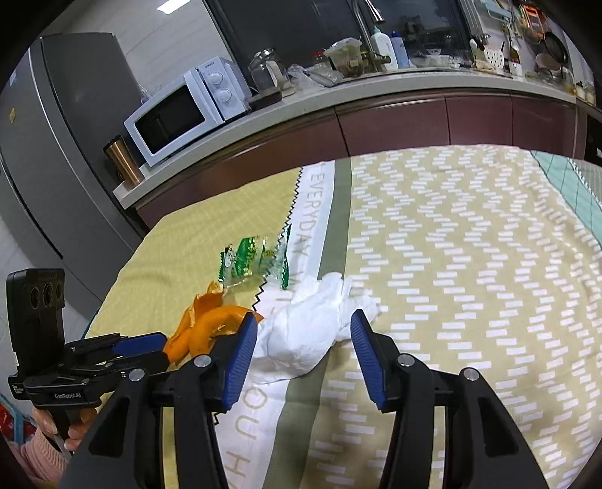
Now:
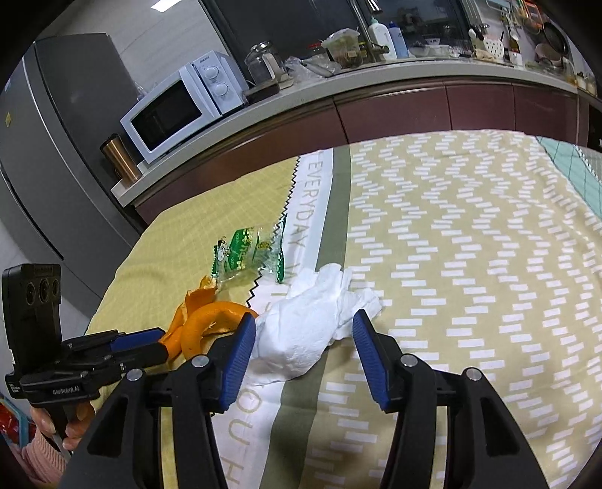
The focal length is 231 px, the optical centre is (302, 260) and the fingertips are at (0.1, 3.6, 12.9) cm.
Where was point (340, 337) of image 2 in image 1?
[341, 339]
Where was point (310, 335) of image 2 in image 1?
[315, 337]
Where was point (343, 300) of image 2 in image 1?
[344, 306]
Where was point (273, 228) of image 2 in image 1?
[277, 237]
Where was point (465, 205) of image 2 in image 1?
[458, 219]
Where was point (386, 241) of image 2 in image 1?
[383, 252]
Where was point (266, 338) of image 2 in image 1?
[275, 339]
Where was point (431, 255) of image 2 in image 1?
[425, 266]
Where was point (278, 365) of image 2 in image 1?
[285, 364]
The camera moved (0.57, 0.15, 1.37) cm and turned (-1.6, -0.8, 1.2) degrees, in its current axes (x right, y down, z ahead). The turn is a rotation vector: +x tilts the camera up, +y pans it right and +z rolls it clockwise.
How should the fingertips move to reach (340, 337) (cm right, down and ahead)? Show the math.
In image 1: (341, 339)
Lens distortion: small
Corrected for the turn = (341, 339) rotated by (1.6, 0.8, -1.2) degrees = (346, 331)
Shift in x = 346 - 340 = 6 px, too small to triangulate
Estimated depth: about 12.6 cm
Right of the camera: about 2.2 cm
Down from the camera: about 4.4 cm
Offset = (right, down, depth) - fingertips = (2.2, 4.4, 12.6) - (0.1, 3.6, 12.9) = (2.1, 0.8, -0.3) cm
Would the fingertips close on that exact spot? maybe
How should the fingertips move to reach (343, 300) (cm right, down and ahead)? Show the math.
In image 1: (344, 306)
Lens distortion: small
Corrected for the turn = (344, 306) rotated by (1.6, 0.8, -1.2) degrees = (348, 299)
Shift in x = 348 - 343 = 5 px, too small to triangulate
Estimated depth: about 13.2 cm
Right of the camera = (x - centre x) * depth / focal length = (343 - 302) * 13.2 / 231 = 2.3 cm
Down from the camera = (y - centre y) * depth / focal length = (300 - 260) * 13.2 / 231 = 2.3 cm
Offset = (right, down, depth) - fingertips = (2.3, 2.3, 13.2) - (0.1, 3.6, 12.9) = (2.2, -1.3, 0.3) cm
Would the fingertips close on that exact spot? maybe
